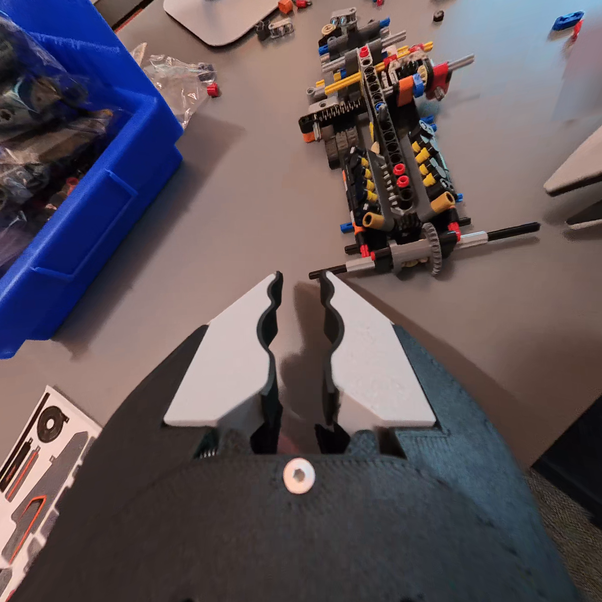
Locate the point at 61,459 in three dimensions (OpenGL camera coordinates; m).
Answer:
(-0.159, -0.105, -0.168)

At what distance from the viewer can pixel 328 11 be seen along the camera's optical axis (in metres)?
0.24

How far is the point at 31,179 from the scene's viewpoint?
0.17 meters

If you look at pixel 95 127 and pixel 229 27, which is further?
pixel 229 27

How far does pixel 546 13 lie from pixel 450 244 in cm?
21.1

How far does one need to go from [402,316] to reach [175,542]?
13.4 centimetres

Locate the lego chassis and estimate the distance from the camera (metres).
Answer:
(384, 136), 0.145 metres

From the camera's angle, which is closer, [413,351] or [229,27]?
[413,351]

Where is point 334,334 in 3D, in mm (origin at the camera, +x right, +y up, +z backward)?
(14, -14, -104)

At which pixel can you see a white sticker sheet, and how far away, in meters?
(29, 462), 0.172 meters

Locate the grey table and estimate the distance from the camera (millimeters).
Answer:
(228, 228), 193 millimeters

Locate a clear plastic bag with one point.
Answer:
(179, 78)

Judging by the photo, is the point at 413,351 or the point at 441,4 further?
the point at 441,4

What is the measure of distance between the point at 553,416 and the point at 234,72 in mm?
355

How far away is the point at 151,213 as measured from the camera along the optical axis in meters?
0.22

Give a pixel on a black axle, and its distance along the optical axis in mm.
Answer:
(508, 229), 135 mm

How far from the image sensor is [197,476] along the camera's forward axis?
0.161 ft

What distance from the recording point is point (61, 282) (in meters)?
0.17

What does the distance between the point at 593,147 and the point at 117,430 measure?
0.627 feet

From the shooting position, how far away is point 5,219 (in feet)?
0.54

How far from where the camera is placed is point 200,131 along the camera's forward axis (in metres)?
0.23

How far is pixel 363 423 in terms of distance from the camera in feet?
0.21
